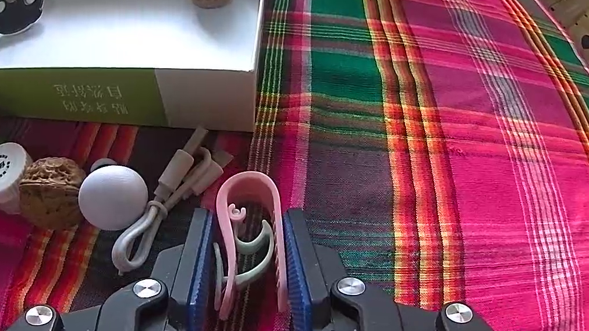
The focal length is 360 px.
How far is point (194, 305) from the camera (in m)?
0.075
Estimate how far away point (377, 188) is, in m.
0.137
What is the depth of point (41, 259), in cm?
11.8
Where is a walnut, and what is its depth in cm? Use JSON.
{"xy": [50, 184], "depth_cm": 11.5}
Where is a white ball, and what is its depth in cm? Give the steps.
Position in the image: (112, 195)
Opposite edges: (89, 173), (136, 220)
Apparent span = sqrt((136 - 89)^2 + (220 - 173)^2) = 66 px
Actual span: about 2.3 cm
Distance = focal length * actual span / apparent span = 360 * 2.3 / 66 = 12.5 cm
